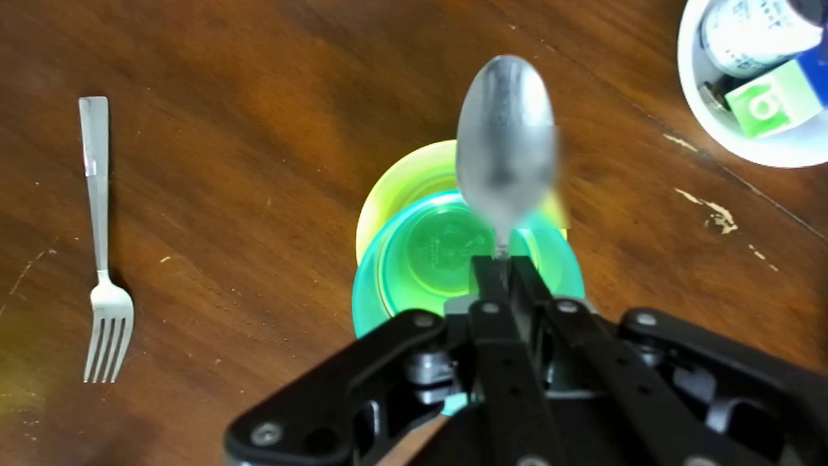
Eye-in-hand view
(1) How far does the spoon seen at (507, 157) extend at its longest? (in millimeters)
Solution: 69 mm
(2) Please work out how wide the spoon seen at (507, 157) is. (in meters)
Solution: 0.034 m
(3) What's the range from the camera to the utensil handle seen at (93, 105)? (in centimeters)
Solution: 30.8 cm
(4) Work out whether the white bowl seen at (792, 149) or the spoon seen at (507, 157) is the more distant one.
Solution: The white bowl
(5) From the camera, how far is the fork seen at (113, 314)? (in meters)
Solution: 0.323 m
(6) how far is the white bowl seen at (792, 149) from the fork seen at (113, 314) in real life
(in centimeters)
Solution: 43.9 cm
